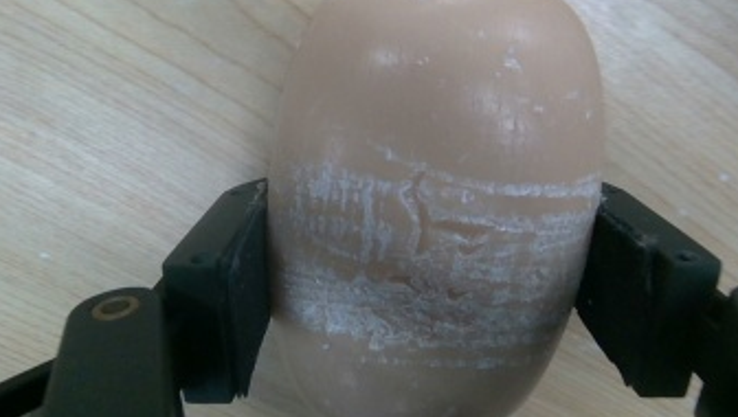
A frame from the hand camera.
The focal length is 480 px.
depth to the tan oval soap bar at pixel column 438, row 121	66 millimetres
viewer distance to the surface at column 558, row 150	70 millimetres
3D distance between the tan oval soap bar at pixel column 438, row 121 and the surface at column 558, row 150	20 millimetres
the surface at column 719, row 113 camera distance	94 millimetres
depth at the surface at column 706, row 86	92 millimetres
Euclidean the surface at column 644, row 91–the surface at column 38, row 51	121 millimetres
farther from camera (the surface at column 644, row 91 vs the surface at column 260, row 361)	the surface at column 260, row 361
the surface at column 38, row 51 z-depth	96 millimetres
